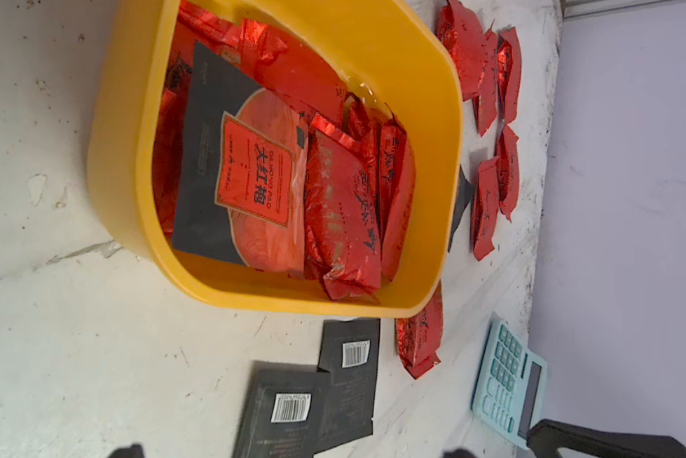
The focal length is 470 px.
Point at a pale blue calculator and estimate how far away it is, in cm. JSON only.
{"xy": [512, 379], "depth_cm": 62.5}
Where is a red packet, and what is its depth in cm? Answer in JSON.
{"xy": [488, 186], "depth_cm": 53.9}
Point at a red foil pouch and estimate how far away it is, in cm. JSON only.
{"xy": [339, 203], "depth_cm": 25.8}
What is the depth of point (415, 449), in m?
0.468
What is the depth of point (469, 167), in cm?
52.7
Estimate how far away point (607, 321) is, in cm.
71.1
